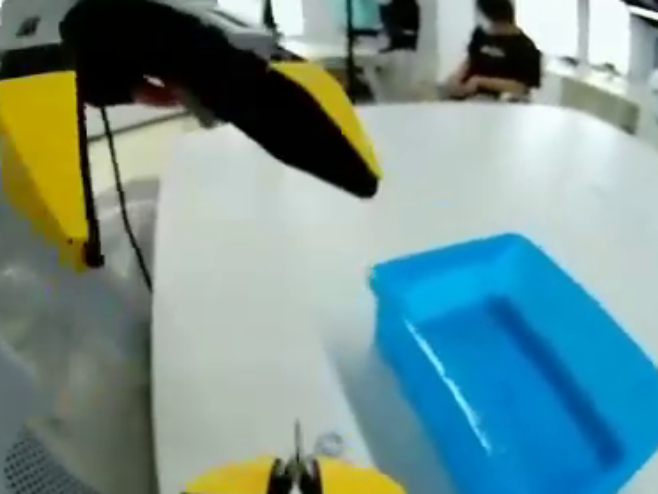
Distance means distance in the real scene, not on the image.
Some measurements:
pixel (306, 181) to pixel (565, 20) dist = 5.64 metres
pixel (520, 188) depth from viewpoint = 0.43 metres
shallower of pixel (359, 62) and pixel (264, 337) = Pixel (264, 337)
